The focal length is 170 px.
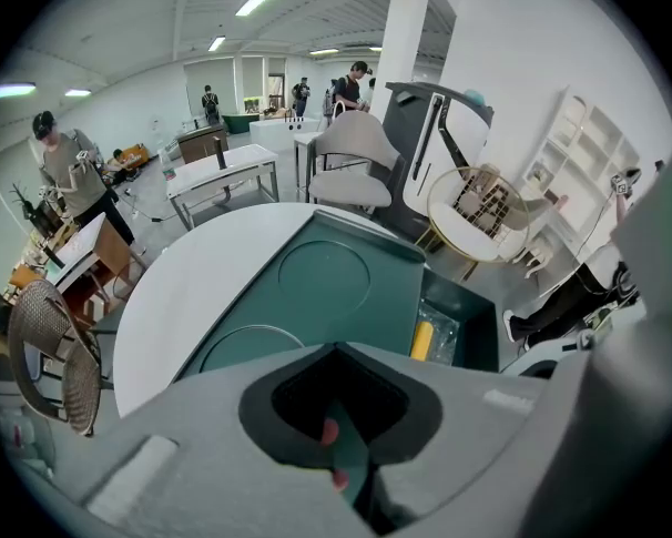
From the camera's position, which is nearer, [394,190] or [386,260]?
[386,260]

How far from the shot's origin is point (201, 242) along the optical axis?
0.791ft

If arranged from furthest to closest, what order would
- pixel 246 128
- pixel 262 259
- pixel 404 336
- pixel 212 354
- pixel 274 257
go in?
pixel 246 128
pixel 262 259
pixel 274 257
pixel 404 336
pixel 212 354

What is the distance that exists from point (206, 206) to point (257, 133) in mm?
2747

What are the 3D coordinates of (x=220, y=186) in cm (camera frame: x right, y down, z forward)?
(-70.0, -48.8, 82.0)

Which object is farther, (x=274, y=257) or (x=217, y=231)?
(x=217, y=231)

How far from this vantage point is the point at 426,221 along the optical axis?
43.42 inches

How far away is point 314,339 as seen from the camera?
4.52 inches

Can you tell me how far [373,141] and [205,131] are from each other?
2.818 meters

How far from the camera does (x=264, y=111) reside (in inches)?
147.33

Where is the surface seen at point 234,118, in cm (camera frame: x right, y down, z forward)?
(-304.2, -445.8, 340.1)

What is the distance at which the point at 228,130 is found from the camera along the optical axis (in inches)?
141.91

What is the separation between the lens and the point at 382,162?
0.874 metres

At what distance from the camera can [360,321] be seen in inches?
5.02

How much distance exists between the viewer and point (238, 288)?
0.688 feet

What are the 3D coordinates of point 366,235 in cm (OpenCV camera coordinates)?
(3.3, -3.6, 17.8)

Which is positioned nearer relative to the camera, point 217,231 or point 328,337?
point 328,337

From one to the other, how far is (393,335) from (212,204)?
1.553m

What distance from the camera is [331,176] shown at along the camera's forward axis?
88.8 cm

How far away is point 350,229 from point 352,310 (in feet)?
0.300

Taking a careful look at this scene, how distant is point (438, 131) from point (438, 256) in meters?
0.893

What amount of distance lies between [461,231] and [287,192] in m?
1.834

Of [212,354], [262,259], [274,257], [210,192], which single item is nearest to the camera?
[212,354]
